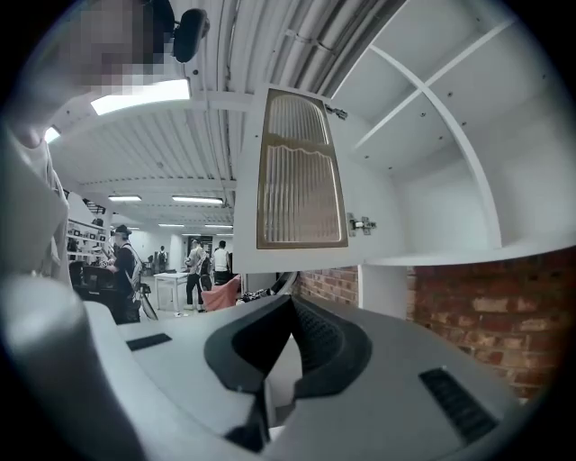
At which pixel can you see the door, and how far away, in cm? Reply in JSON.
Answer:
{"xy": [301, 185], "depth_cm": 31.2}

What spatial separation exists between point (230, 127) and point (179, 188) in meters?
2.04

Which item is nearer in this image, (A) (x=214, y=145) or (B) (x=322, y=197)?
(B) (x=322, y=197)

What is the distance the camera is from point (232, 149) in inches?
76.51

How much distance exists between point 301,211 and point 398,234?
0.35 m

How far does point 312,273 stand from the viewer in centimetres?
120.4

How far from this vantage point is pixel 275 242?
0.27 metres

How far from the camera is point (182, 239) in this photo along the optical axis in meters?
3.46

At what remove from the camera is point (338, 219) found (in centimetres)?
31.9

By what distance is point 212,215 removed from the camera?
3586 millimetres

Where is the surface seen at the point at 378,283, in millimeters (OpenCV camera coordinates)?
(246, 154, 326)

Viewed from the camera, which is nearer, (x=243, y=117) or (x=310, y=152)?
(x=310, y=152)

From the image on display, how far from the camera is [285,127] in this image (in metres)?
0.34

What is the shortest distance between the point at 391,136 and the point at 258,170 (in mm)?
354

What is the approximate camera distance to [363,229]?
1.097 ft

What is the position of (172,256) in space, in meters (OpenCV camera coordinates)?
(-3.493, 0.834, 3.236)

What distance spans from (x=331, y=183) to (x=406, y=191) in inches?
12.18

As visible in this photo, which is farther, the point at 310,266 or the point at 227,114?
the point at 227,114
